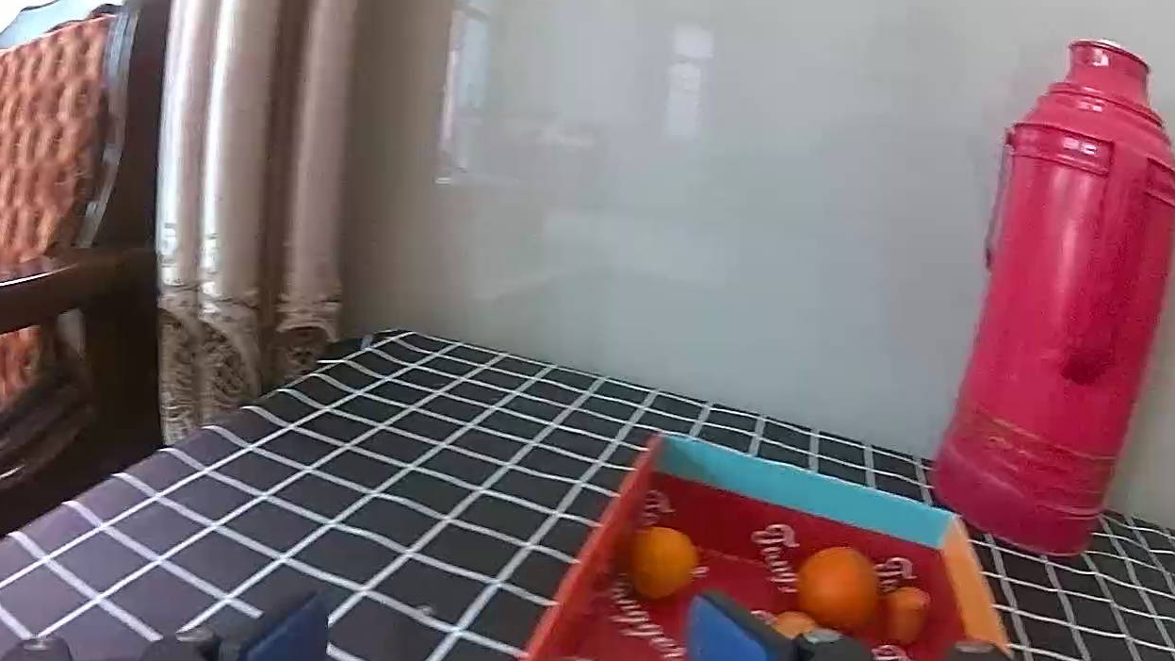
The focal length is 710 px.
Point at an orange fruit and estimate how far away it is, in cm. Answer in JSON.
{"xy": [661, 554], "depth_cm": 31.0}
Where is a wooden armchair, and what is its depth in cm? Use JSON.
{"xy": [39, 299], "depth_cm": 51.7}
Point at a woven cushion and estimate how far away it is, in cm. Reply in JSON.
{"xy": [28, 107], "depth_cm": 62.9}
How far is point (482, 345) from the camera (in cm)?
66.7
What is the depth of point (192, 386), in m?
0.61
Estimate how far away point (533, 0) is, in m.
0.55
